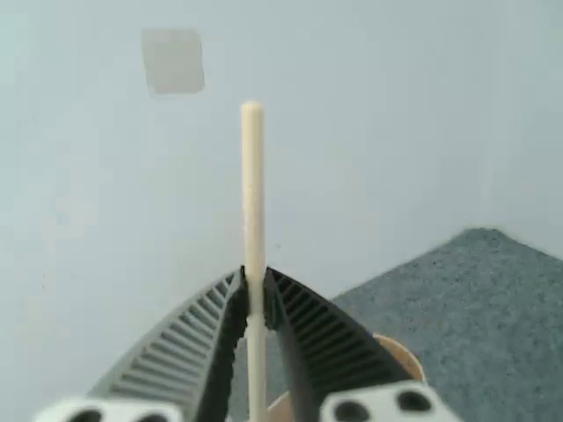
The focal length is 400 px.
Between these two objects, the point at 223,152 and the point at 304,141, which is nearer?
the point at 223,152

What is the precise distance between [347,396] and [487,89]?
678 millimetres

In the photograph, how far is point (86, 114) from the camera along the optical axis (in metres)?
0.357

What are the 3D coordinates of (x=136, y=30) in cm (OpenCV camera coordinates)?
(-12.7, -16.2, 35.5)

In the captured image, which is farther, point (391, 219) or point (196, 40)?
point (391, 219)

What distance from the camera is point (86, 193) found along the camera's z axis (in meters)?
0.378

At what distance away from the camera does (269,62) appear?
1.406 ft

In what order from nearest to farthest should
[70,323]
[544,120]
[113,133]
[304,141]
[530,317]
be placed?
[113,133] < [70,323] < [304,141] < [530,317] < [544,120]

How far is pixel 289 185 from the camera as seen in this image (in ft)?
1.626

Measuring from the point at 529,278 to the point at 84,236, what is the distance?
23.94 inches

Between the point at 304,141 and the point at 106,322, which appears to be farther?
the point at 304,141

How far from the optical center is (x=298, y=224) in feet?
1.718

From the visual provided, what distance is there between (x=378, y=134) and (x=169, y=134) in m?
0.287

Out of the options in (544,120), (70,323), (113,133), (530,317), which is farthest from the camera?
(544,120)

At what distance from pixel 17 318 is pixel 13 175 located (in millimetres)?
142

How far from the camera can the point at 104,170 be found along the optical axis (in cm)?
37.9

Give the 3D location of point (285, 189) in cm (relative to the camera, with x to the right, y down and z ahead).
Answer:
(0.7, -2.8, 49.4)

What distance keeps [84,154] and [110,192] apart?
43 mm

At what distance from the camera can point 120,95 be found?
36.6cm

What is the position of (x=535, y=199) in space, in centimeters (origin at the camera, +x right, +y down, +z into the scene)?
(41.5, -2.1, 64.8)

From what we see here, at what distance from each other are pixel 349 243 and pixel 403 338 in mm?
147

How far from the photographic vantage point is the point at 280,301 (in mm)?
112

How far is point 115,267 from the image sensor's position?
0.416 m
